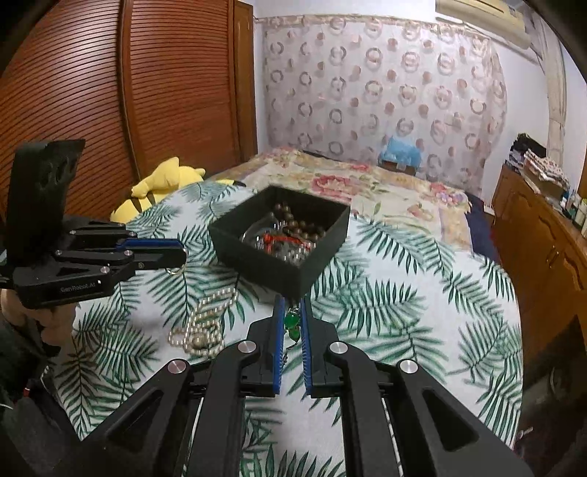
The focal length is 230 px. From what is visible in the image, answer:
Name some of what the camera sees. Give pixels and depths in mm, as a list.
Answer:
- soft yellow plush toy (165, 184): 672 mm

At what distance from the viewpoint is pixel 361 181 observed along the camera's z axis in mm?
1167

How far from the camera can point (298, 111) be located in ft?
6.313

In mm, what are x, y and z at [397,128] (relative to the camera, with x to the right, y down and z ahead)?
(922, -1038, 1614)

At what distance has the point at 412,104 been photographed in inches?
55.99

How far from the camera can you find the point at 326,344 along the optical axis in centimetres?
8.4

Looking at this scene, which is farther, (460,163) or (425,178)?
(425,178)

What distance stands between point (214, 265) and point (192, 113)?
1080mm

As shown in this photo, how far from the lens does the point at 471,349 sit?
0.539ft

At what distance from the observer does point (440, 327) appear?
0.193 m

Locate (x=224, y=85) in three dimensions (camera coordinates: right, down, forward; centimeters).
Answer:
(-40.2, -96.4, 105.0)

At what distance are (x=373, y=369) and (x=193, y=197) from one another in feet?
1.531

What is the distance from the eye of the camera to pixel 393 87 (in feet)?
4.640

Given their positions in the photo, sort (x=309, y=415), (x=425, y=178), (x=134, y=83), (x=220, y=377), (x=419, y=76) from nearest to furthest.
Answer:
1. (x=220, y=377)
2. (x=309, y=415)
3. (x=134, y=83)
4. (x=419, y=76)
5. (x=425, y=178)

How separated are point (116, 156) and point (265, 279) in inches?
38.06

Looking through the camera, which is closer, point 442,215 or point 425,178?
point 442,215

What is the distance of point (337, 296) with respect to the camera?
0.239m

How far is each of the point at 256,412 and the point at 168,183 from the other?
29.47 inches
